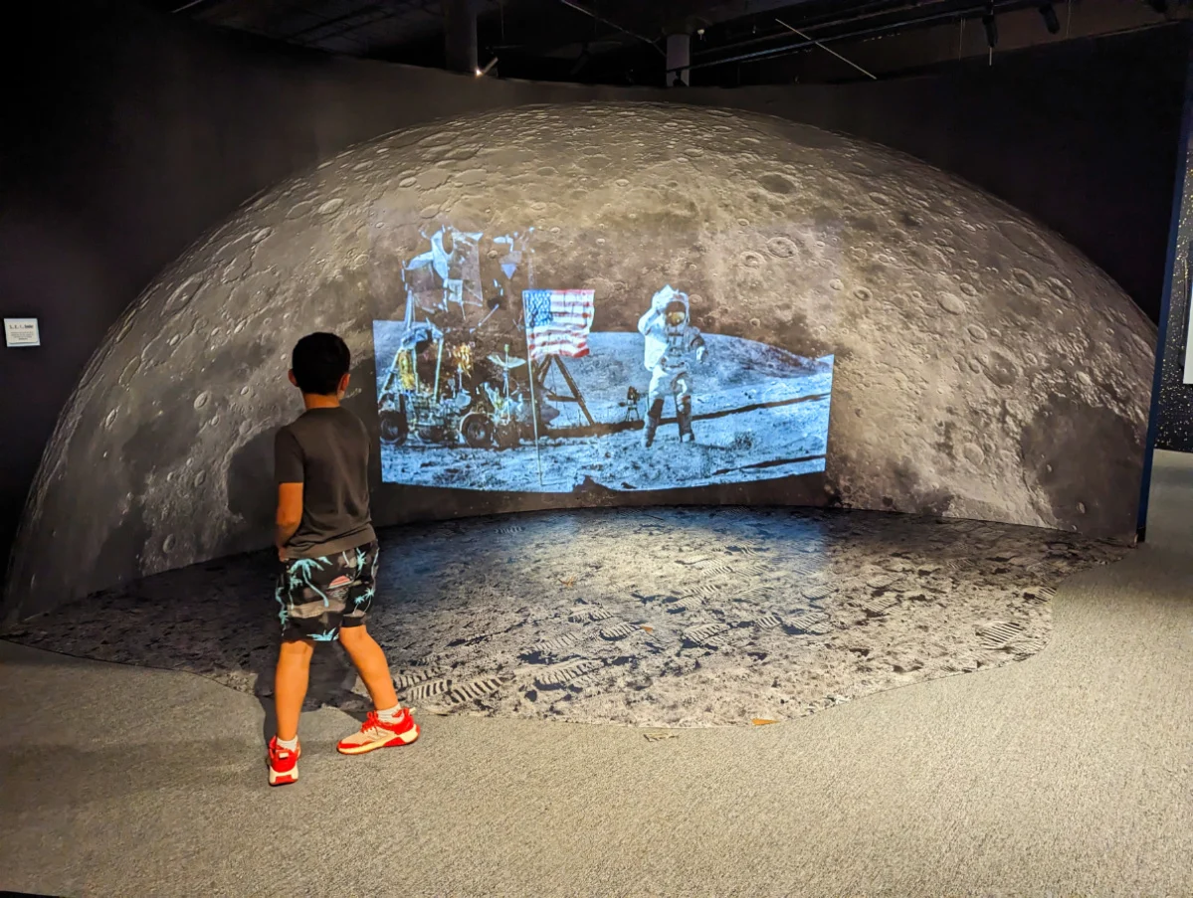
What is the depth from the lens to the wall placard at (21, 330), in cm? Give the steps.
Edge pixels: (4, 332), (39, 332)
True size parallel to the image plane ~ 17.5 cm
Apparent size = 39 - 4 = 35 px
Focal length ~ 780 px
Distance = focal length * true size / apparent size = 780 * 17.5 / 35 = 390.0 cm
